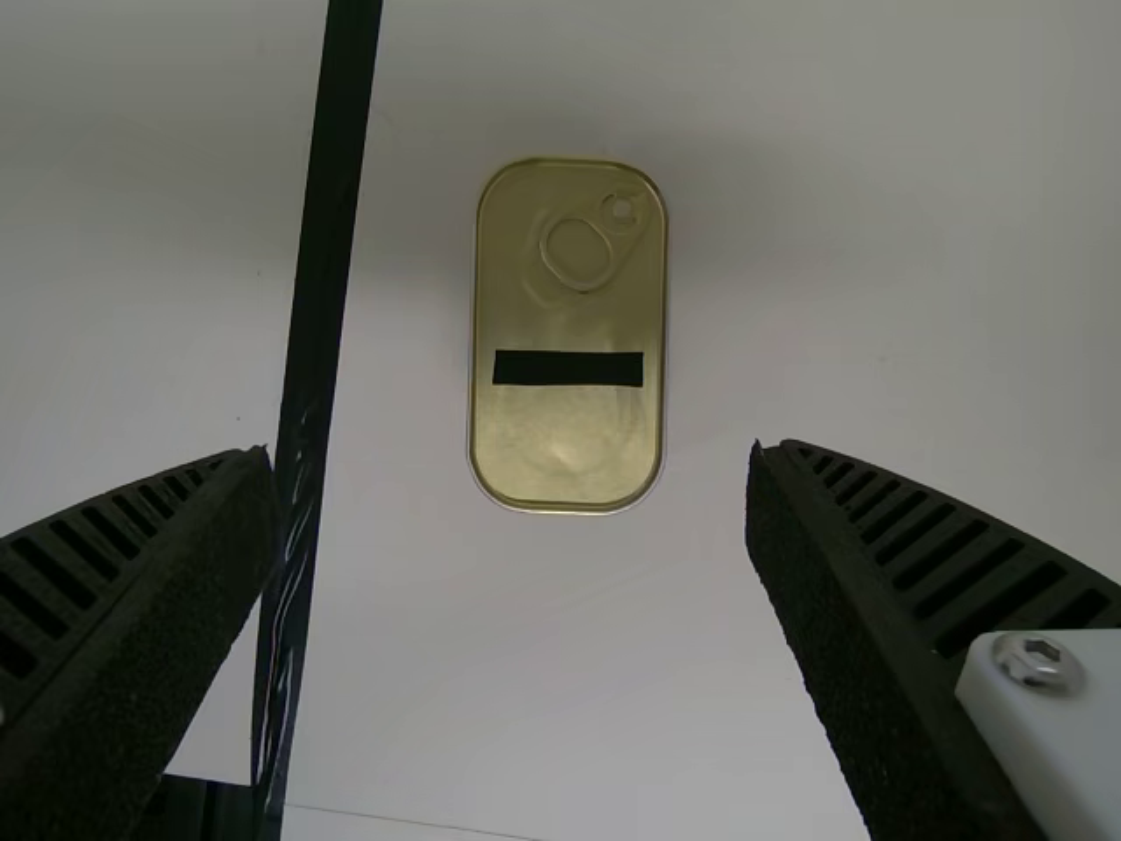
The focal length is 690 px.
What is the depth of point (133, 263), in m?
0.240
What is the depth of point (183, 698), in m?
0.084
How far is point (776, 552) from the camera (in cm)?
10.4
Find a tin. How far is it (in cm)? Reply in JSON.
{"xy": [564, 423], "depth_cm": 19.9}
